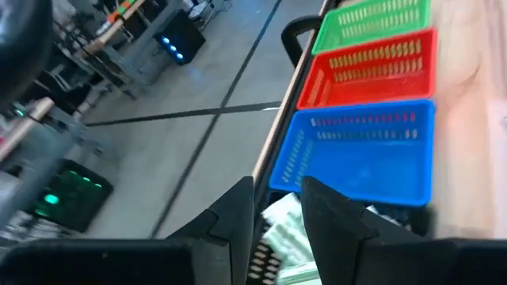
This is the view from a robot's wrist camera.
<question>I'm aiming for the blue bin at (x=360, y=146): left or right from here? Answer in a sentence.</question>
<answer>To grasp the blue bin at (x=360, y=146), the jaws have to slide right.</answer>
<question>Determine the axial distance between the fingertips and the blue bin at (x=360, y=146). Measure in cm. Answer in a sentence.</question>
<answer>To be level with the blue bin at (x=360, y=146), the gripper must still advance 20.5 cm.</answer>
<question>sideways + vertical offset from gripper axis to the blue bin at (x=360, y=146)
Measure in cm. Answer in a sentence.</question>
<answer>The in-plane displacement from the gripper axis to the blue bin at (x=360, y=146) amounts to 12.0 cm to the right and 5.5 cm down.</answer>
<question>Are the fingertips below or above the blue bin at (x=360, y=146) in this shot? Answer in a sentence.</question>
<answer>In the shot, the fingertips are below the blue bin at (x=360, y=146).</answer>
